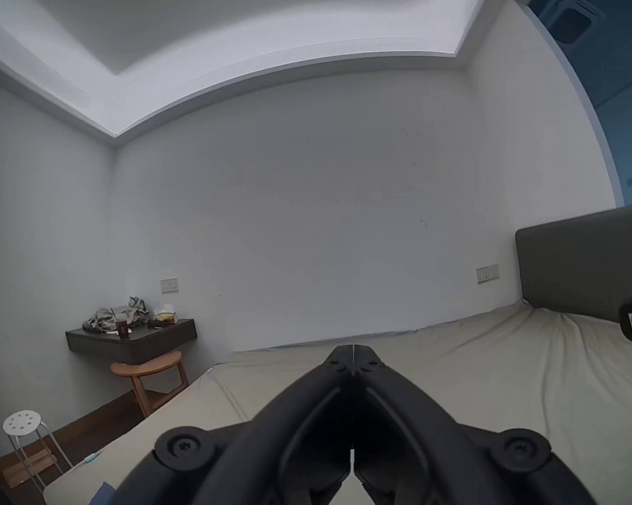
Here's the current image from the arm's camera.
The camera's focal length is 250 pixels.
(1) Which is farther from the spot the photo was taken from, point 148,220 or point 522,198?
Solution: Point 148,220.
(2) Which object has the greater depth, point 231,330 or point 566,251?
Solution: Point 231,330.
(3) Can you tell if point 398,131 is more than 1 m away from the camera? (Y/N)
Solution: Y.
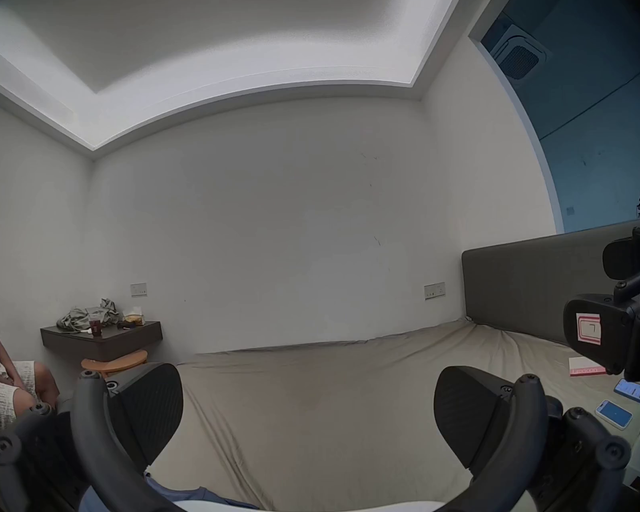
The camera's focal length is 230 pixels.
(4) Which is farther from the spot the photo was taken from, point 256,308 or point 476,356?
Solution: Point 256,308.
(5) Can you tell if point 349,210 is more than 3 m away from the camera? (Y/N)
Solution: N.
